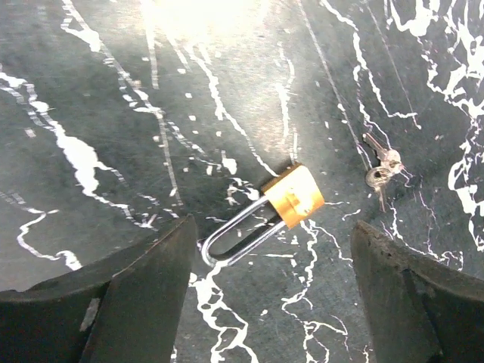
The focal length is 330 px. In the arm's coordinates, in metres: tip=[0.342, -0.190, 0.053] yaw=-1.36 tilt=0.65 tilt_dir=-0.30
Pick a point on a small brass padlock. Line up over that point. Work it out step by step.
Small brass padlock: at (292, 193)
Spot straight below the gripper: (249, 197)
Offset right in the picture ~ 0.022 m
Offset up in the picture ~ 0.002 m
Picture right, in the arm's axes = (cos(yaw), sin(yaw)) = (cos(-1.36), sin(-1.36)) = (0.209, -0.978)
Picture up, in the arm's axes = (-sin(yaw), cos(yaw)) = (0.978, 0.209)
Move = offset right * picture right + offset up * picture up = 0.022 * (0.209, -0.978) + 0.002 * (0.978, 0.209) = (0.007, -0.021) m
Target = tip + move = (0.342, -0.190) + (0.007, -0.021) = (0.349, -0.211) m
Distance to move = sqrt(0.007**2 + (-0.021)**2) = 0.022 m
Lined up already (within 0.02 m)? 0.022 >= 0.02, so no
